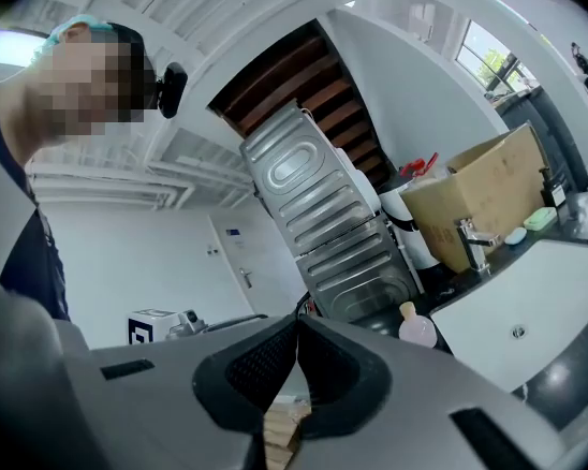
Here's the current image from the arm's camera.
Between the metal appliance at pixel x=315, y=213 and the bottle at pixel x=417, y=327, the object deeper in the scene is the metal appliance.
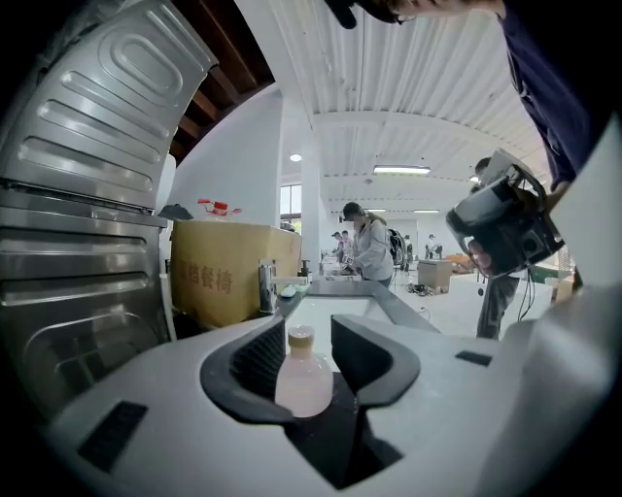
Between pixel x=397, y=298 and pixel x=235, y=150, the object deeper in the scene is pixel x=235, y=150.
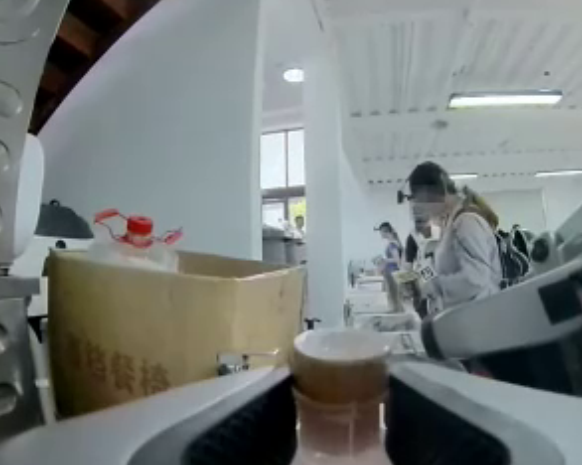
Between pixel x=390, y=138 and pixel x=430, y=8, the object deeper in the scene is pixel x=390, y=138.
